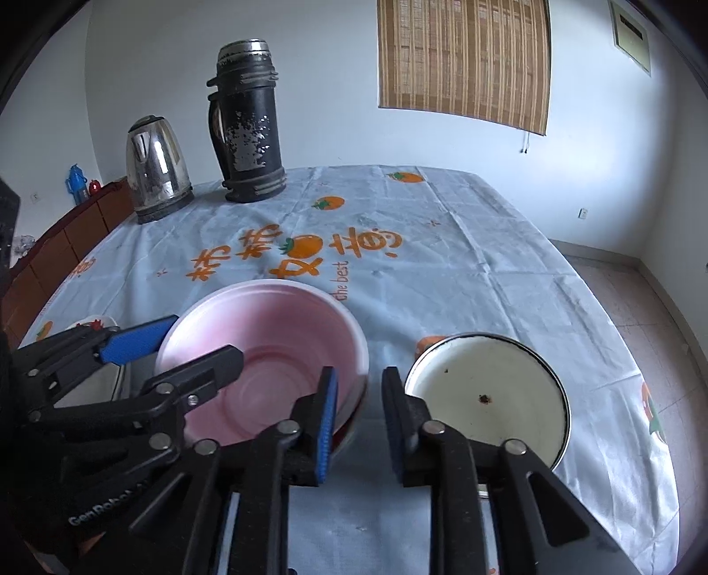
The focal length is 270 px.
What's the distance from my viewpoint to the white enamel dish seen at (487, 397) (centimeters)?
17.9 cm.
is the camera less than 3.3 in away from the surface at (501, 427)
No.
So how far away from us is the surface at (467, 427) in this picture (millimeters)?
That's 165 mm.
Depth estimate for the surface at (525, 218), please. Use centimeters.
41.6 cm.
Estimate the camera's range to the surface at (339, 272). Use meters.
Somewhere near 0.293 m.
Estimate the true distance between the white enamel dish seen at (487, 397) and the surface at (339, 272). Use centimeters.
Somewhere around 19.4 cm.
